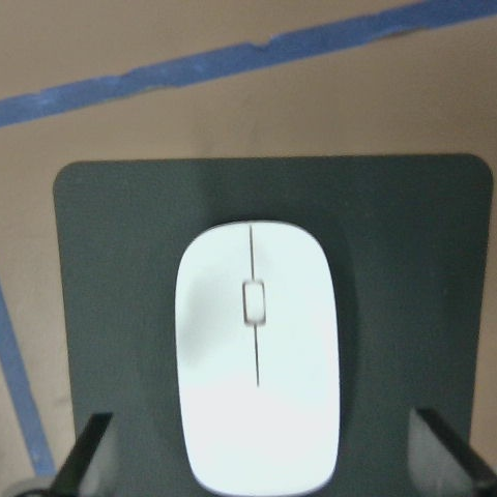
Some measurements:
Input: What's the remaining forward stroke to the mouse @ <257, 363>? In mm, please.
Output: Depth-wise, along the approach, the mouse @ <257, 363> lies in front of the fingers by 18 mm.
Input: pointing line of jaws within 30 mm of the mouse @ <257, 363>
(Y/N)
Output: Y.
